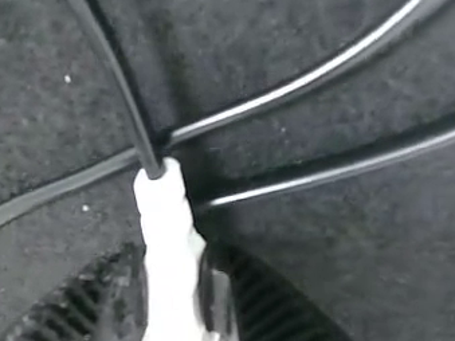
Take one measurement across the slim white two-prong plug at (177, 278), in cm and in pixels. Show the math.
Actual span ≈ 1.3 cm
Edge pixels: (146, 280), (209, 277)
Span in the image = √((209 − 146)² + (280 − 277)²) = 63 px
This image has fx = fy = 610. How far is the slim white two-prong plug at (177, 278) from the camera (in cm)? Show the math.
Depth = focal length × actual span / span in the image = 610 × 1.3 / 63 = 12.6 cm
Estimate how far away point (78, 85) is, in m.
0.108
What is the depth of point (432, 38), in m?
0.093
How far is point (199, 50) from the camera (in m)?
0.100
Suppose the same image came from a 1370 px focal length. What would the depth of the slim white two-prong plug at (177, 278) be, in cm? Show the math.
Depth = focal length × actual span / span in the image = 1370 × 1.3 / 63 = 28.3 cm
